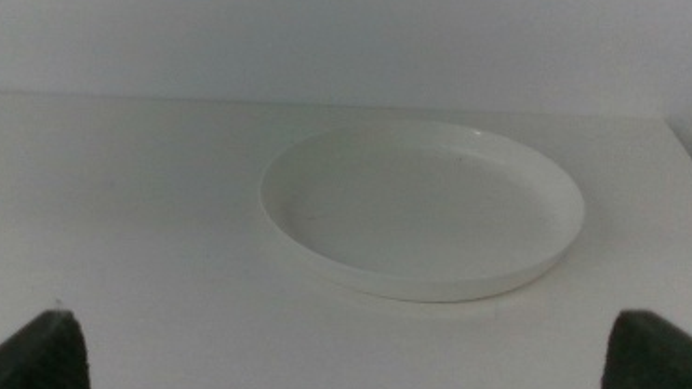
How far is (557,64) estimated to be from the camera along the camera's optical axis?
2.061 ft

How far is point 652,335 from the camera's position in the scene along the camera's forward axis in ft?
0.36

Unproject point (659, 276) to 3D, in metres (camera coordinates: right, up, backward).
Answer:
(0.168, -0.043, -0.466)

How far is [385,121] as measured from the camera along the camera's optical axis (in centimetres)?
56.8

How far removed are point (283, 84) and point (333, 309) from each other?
0.26 m

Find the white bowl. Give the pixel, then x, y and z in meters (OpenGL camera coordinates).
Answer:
(423, 205), at (0.046, -0.007, -0.512)

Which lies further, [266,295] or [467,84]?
[467,84]

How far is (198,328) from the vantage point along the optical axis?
0.41m

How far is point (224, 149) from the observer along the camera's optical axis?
1.873 feet

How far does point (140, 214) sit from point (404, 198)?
0.16 metres

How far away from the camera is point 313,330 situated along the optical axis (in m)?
0.41

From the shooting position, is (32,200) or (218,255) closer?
(218,255)

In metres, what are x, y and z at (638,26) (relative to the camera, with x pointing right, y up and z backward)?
(0.209, 0.120, -0.611)

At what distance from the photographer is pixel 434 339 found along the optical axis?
1.350 ft

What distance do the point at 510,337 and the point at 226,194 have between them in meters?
0.20

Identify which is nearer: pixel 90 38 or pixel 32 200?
pixel 32 200

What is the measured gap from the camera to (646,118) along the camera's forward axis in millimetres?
647

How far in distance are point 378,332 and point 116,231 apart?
166 mm
